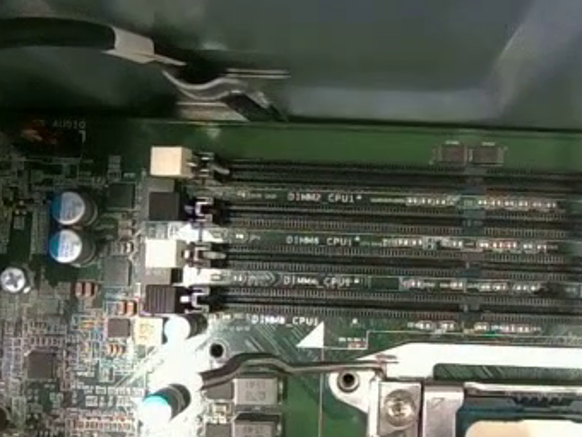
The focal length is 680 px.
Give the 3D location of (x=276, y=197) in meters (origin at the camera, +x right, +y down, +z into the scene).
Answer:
(-0.003, -0.005, 0.168)

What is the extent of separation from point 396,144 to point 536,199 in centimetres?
3.7

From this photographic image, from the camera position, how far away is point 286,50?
0.13 m

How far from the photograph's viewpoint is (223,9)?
0.12m

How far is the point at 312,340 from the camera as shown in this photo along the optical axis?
166 mm

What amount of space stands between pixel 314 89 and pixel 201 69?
0.087 feet

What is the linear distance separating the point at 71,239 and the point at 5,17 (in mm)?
61

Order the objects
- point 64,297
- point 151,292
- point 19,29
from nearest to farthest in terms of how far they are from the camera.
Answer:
point 19,29, point 151,292, point 64,297

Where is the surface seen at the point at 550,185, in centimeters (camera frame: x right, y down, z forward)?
(6.4, -0.8, 16.1)

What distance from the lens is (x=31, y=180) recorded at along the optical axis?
178 mm

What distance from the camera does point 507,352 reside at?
0.16 meters

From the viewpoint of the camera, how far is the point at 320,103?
0.17m

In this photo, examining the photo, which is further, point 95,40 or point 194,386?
point 194,386

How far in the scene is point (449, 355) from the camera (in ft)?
0.53

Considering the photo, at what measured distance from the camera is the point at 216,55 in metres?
0.14

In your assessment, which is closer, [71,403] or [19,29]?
[19,29]

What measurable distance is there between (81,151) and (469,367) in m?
0.11

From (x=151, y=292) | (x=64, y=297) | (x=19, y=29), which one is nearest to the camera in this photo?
(x=19, y=29)

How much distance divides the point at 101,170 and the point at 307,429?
8.2 cm

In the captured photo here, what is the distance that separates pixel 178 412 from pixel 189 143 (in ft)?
0.22

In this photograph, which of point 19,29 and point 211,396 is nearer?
point 19,29

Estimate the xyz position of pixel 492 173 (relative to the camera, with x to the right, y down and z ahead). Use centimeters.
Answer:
(5.0, -1.1, 16.3)

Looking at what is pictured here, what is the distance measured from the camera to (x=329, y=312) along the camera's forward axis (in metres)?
0.17
